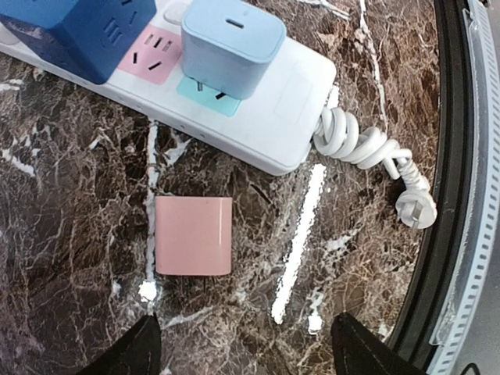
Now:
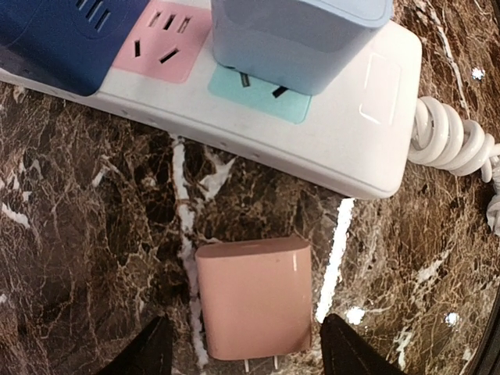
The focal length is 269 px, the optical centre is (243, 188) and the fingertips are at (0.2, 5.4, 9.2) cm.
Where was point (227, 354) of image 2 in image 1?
[168, 270]
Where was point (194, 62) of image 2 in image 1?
[170, 72]
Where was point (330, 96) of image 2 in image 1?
[253, 101]
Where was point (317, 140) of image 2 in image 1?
[241, 128]
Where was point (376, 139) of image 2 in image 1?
[283, 131]
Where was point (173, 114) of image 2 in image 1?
[152, 103]
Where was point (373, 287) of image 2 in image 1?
[287, 246]
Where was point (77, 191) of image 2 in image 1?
[77, 151]
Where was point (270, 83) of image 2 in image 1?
[215, 90]
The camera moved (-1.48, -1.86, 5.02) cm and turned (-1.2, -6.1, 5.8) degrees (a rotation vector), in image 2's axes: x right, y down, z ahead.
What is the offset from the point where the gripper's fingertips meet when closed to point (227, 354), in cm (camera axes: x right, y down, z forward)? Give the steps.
In image 1: (168, 270)
Lens distortion: too large to triangulate
Depth: about 8.5 cm
Right of the camera: about -0.6 cm
Down from the camera: about 6.0 cm
Offset = (right, down, depth) - fingertips = (-0.6, 6.0, 8.5) - (0.2, 5.4, 9.2) = (-0.8, 0.6, -0.7) cm
Between the fingers? yes
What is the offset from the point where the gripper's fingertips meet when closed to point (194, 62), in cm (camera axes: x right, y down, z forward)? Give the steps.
In image 1: (170, 72)
Lens distortion: too large to triangulate
Depth: about 8.5 cm
Right of the camera: about -1.7 cm
Down from the camera: about -4.3 cm
Offset = (right, down, depth) - fingertips = (-1.7, -4.3, 8.5) - (0.2, 5.4, 9.2) = (-1.9, -9.7, -0.7) cm
Between the fingers? no
